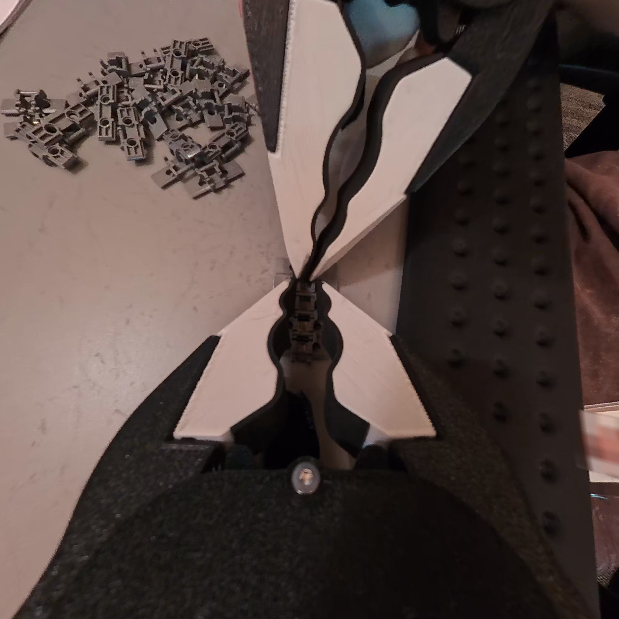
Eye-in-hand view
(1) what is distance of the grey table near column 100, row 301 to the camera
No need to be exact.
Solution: Roughly 15 centimetres.
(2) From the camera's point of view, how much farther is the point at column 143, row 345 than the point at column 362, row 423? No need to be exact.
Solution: Roughly 8 centimetres.
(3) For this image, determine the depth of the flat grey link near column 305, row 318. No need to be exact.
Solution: Roughly 15 centimetres.
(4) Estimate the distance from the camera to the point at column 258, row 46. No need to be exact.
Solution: Roughly 8 centimetres.
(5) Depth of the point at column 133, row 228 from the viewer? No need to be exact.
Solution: Roughly 16 centimetres.
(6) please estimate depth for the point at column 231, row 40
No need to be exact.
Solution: Roughly 21 centimetres.
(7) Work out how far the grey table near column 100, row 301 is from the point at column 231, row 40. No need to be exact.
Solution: Roughly 23 centimetres.
